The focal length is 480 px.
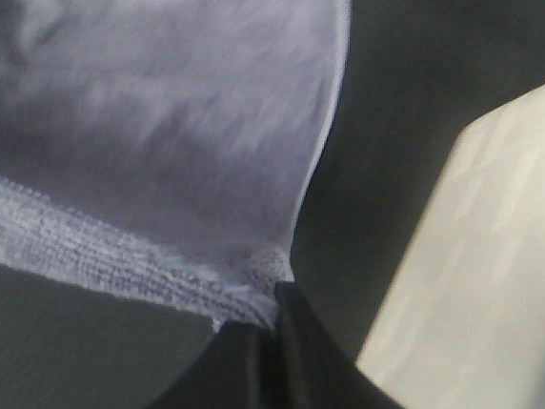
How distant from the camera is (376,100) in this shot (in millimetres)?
386

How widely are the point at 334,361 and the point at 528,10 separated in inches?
17.09

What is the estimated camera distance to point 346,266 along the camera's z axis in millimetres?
378

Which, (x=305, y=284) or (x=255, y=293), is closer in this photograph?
(x=255, y=293)

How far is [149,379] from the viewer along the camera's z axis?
352 millimetres

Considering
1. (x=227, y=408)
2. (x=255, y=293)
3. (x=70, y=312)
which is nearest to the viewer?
(x=227, y=408)

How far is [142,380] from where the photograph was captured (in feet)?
1.153

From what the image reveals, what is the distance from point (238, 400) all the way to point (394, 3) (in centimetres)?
39.1

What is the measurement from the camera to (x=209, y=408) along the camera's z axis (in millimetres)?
68

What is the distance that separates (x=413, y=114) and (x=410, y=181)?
0.055m

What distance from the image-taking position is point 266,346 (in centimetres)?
10.1

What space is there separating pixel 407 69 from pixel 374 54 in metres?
0.030

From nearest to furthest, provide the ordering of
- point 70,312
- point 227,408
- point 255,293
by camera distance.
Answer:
point 227,408
point 255,293
point 70,312

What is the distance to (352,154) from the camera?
1.252 ft

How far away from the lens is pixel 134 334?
1.151 feet

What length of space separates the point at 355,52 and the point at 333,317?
0.696 feet

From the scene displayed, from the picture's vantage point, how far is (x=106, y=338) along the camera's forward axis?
0.348m

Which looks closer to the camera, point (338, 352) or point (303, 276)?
point (338, 352)

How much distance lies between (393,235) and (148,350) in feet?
0.682

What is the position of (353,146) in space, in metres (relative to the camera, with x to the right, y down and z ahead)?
(0.065, -0.047, 0.382)

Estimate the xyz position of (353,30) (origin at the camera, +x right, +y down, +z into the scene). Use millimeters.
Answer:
(65, -141, 385)

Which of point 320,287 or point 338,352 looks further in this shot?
point 320,287

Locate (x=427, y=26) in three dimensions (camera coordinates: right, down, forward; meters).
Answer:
(0.128, -0.148, 0.396)
